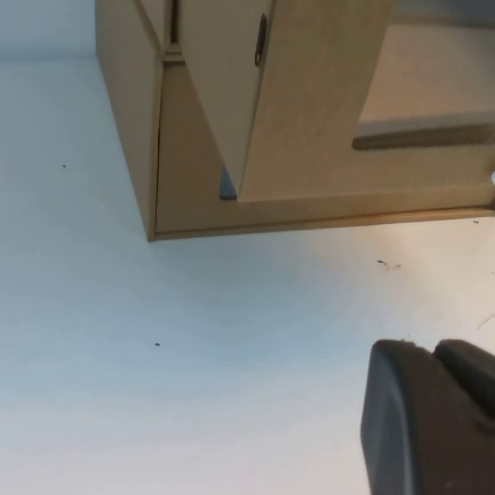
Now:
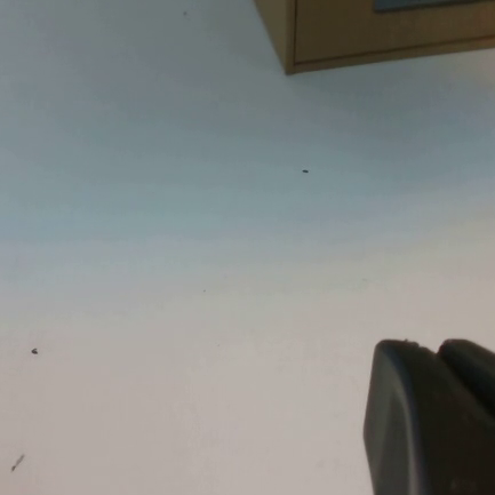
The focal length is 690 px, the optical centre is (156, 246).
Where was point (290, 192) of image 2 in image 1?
[144, 362]
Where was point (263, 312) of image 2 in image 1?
[112, 485]
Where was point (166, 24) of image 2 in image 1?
[48, 177]
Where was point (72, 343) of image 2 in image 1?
out of view
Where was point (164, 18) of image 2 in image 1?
[46, 171]
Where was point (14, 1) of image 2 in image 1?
out of view
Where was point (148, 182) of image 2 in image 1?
[21, 346]
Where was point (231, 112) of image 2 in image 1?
[100, 276]
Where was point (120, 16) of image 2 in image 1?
[7, 165]
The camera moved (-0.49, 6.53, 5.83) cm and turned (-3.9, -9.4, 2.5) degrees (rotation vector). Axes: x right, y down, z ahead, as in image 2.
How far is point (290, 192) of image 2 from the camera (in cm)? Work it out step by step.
Same point in image 1: (144, 362)
Lens distortion: small
Corrected for the turn = (144, 362) rotated by (3.9, 9.4, -2.5) degrees = (262, 313)
Parallax in y = 313 - 192 = 121 px
Pixels from centre = 313 - 246 = 67 px
Depth = (focal length * move down - pixels from centre * move ahead) / parallax = (690 * 6.53 - 67 * 5.83) / 121 = (4505.7 - 390.61) / 121 = 4115.09 / 121 = 34.0 cm
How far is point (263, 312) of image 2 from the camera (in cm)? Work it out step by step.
Same point in image 1: (112, 485)
Lens distortion: small
Corrected for the turn = (112, 485) rotated by (3.9, 9.4, -2.5) degrees = (235, 434)
Parallax in y = 434 - 312 = 122 px
Pixels from centre = 434 - 246 = 188 px
Depth = (focal length * move down - pixels from centre * move ahead) / parallax = (690 * 6.53 - 188 * 5.83) / 122 = (4505.7 - 1096.04) / 122 = 3409.66 / 122 = 27.9 cm
